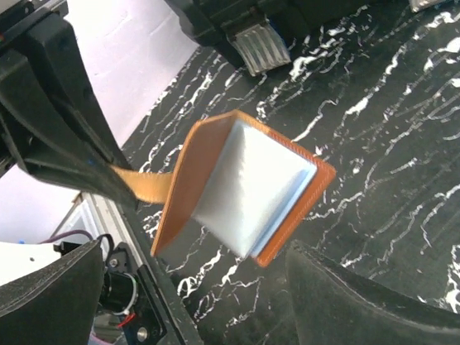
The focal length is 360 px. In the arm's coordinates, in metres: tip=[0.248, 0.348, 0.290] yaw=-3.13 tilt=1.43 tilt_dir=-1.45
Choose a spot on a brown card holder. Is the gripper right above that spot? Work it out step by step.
Brown card holder: at (174, 189)
Going straight down, the gripper lands at: (382, 332)
Error right in the picture: about -0.046 m
Error up in the picture: about 0.064 m
Picture right, in the arm's axes = (cos(yaw), sin(yaw)) = (cos(-3.13), sin(-3.13)) = (-1.000, -0.012)
Picture up, in the arm's axes = (-sin(yaw), cos(yaw)) = (0.012, -1.000)
Move = error right * picture right + error up * picture up = -0.046 * (-1.000, -0.012) + 0.064 * (0.012, -1.000) = (0.047, -0.063) m
Goal = tip + move = (0.248, 0.348) + (0.047, -0.063) = (0.295, 0.285) m
Length of the move = sqrt(0.047^2 + (-0.063)^2) = 0.079 m
Lined up (within 0.02 m)? 0.079 >= 0.02, so no
